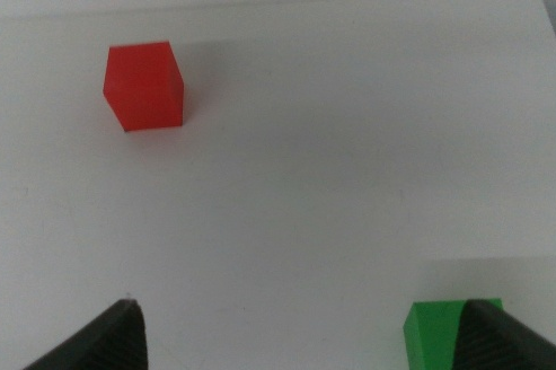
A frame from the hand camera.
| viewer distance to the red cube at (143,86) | 403 mm |
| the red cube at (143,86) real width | 70 mm |
